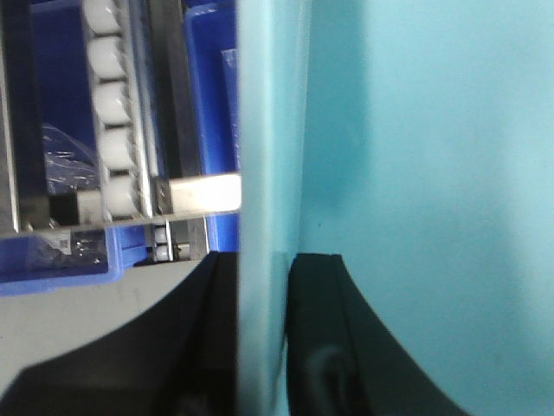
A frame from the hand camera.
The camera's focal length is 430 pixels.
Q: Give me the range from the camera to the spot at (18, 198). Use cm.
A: 33.1 centimetres
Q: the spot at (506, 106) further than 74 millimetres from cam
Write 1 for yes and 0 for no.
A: 1
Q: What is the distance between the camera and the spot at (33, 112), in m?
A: 0.358 metres
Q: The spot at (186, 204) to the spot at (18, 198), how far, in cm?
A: 12.6 centimetres
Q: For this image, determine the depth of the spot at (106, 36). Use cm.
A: 31.9 centimetres
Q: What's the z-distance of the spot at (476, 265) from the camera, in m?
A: 0.181 metres
